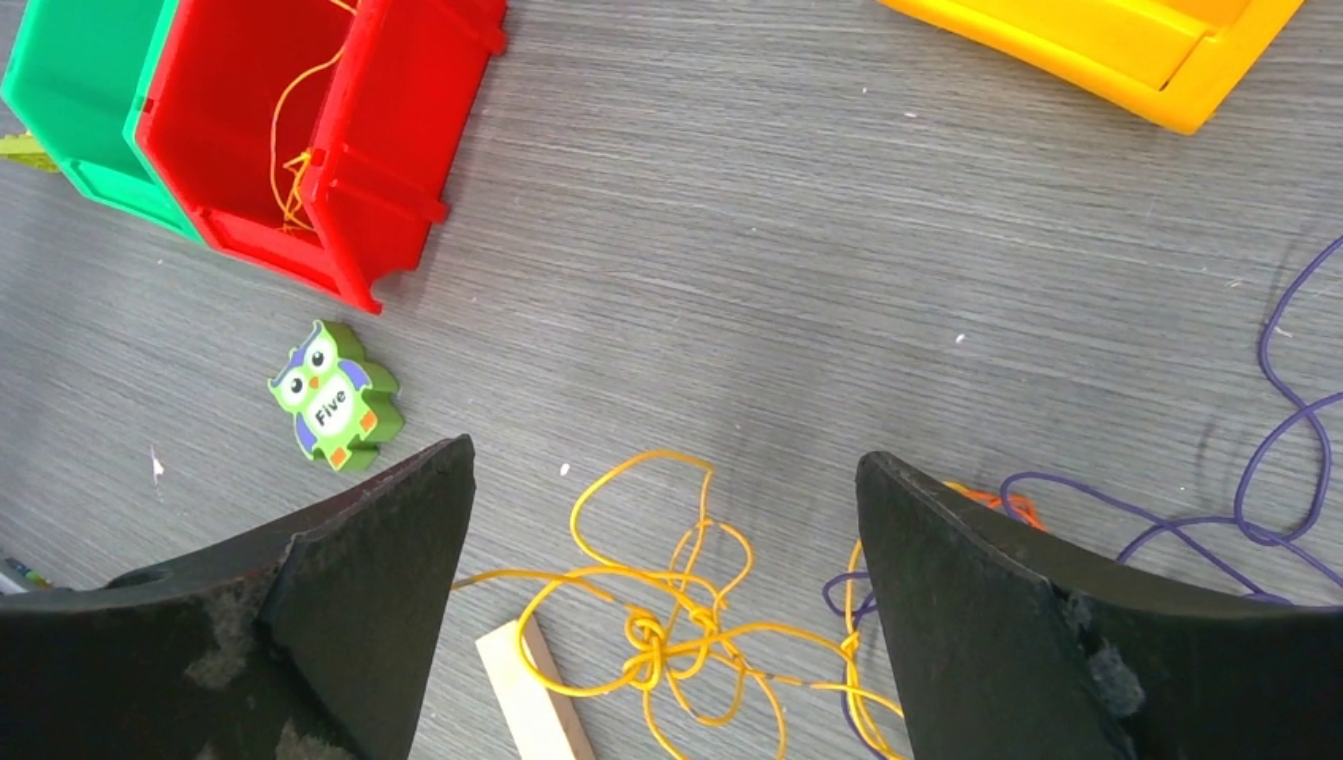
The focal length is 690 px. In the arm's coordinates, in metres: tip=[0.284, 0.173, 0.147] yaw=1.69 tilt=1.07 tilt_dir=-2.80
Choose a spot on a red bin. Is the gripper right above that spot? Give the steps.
Red bin: at (376, 111)
Spot straight below the gripper: (790, 470)
Gap right in the picture: about -0.157 m
Gap up in the picture: about 0.149 m
Picture right, in the arm's axes = (cos(yaw), sin(yaw)) = (cos(1.69), sin(1.69)) = (-0.119, 0.993)
Picture up, in the arm's axes = (-sin(yaw), cos(yaw)) = (-0.993, -0.119)
Move = gap right * picture right + gap up * picture up = -0.157 * (-0.119, 0.993) + 0.149 * (-0.993, -0.119) = (-0.129, -0.174) m
Goal = tip + move = (0.284, 0.173) + (-0.129, -0.174) = (0.155, -0.001) m
Length of the move = sqrt((-0.129)^2 + (-0.174)^2) = 0.217 m
Lined up (within 0.02 m)? 0.217 >= 0.02, so no
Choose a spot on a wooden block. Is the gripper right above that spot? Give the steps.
Wooden block: at (561, 732)
Spot straight below the gripper: (790, 470)
Gap right in the picture: about -0.095 m
Gap up in the picture: about -0.109 m
Picture right, in the arm's axes = (cos(yaw), sin(yaw)) = (cos(1.69), sin(1.69)) = (-0.119, 0.993)
Picture up, in the arm's axes = (-sin(yaw), cos(yaw)) = (-0.993, -0.119)
Move = gap right * picture right + gap up * picture up = -0.095 * (-0.119, 0.993) + (-0.109) * (-0.993, -0.119) = (0.120, -0.081) m
Goal = tip + move = (0.284, 0.173) + (0.120, -0.081) = (0.404, 0.092) m
Length of the move = sqrt(0.120^2 + (-0.081)^2) = 0.145 m
Lined up (within 0.02 m)? 0.145 >= 0.02, so no
